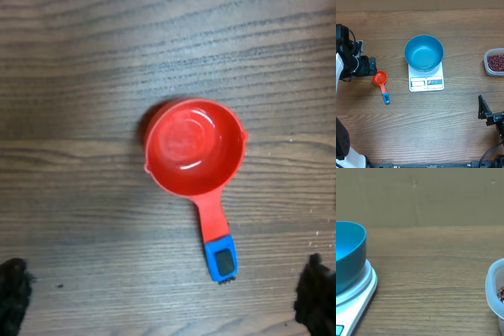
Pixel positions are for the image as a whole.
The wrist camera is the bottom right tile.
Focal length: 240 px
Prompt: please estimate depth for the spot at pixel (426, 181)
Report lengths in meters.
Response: about 0.583m

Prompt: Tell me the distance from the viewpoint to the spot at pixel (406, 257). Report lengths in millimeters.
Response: about 514mm

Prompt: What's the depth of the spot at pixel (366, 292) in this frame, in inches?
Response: about 15.3in

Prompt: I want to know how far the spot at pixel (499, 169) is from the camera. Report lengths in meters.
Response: about 0.528m

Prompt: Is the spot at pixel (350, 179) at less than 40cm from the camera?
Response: nope

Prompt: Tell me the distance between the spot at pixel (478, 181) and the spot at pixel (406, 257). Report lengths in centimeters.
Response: about 24.4cm

